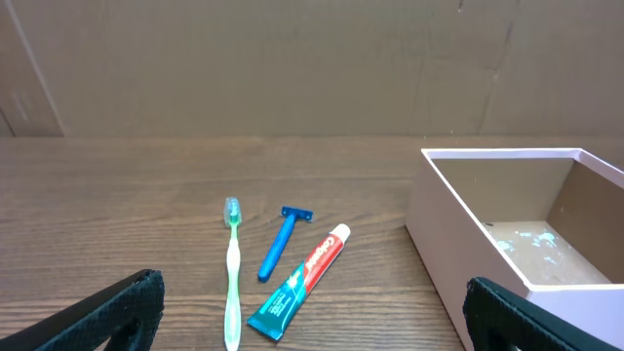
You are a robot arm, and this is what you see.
**If the box at 514,220 were knocked straight sideways toward the closer of the photo's left and right edges, which edge would it head for, right or left?
a. right
b. left**
a

**Could a small rightward step, from the camera's view, help line the gripper up with the toothbrush at 232,217?
a. yes
b. no**
b

